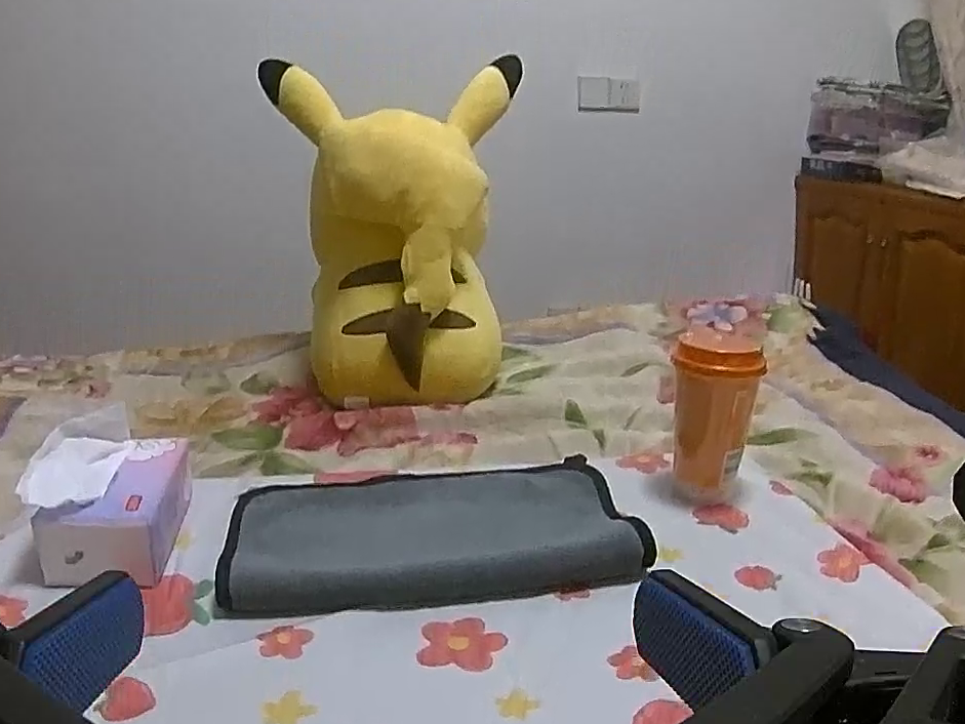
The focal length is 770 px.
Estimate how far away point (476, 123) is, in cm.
96.4
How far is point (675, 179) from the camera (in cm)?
188.9
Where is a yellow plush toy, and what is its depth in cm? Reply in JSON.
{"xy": [406, 327], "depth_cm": 84.8}
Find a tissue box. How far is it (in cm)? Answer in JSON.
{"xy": [127, 531], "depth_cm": 49.8}
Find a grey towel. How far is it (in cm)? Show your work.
Position in the image: (406, 540)
Endpoints: (219, 559), (637, 518)
Span in the image = √((637 − 219)² + (559 − 518)²) = 420 px
Actual span ≈ 29.5 cm
Depth = focal length × actual span ÷ span in the image = 770 × 29.5 ÷ 420 = 54.1 cm
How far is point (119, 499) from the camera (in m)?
0.512
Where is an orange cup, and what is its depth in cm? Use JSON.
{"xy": [720, 369], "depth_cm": 56.5}
